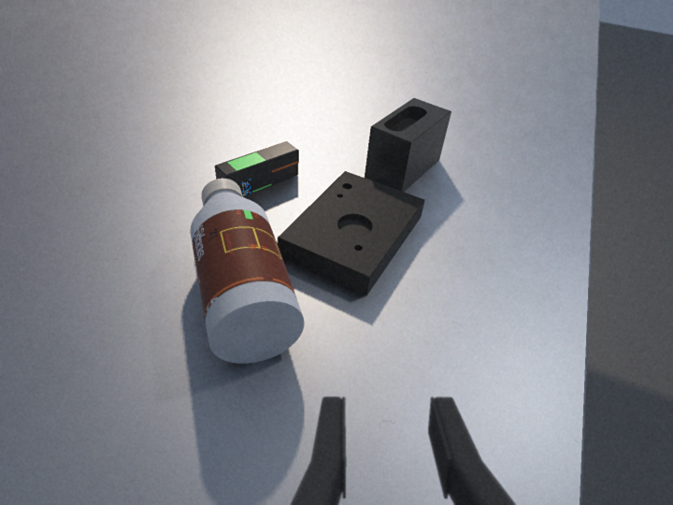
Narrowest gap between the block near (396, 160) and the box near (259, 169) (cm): 6.1
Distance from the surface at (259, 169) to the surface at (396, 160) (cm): 11.8
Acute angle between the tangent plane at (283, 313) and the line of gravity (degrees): 0
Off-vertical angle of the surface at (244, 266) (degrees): 88
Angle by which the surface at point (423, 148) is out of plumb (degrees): 0
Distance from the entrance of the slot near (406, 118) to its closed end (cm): 1.1
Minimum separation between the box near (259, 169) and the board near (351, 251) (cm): 4.4
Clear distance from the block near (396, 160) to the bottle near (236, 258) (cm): 12.4
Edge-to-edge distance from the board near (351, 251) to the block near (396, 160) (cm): 2.1
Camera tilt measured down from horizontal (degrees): 43
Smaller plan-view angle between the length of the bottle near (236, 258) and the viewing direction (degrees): 22
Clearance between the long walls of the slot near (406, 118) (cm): 2.0
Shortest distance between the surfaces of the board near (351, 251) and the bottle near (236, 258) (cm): 0.6
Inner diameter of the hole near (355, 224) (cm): 2.7
